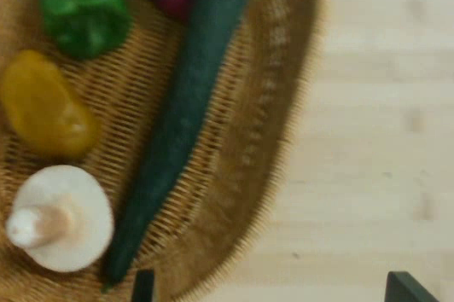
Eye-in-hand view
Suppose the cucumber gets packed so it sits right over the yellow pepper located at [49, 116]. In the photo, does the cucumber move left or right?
Left.
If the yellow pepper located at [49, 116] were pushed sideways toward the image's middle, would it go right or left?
Right.
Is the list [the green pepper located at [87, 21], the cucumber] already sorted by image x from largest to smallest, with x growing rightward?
No.
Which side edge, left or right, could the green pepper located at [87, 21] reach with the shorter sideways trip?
Left.
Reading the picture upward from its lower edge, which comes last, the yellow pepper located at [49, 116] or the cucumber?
The cucumber.
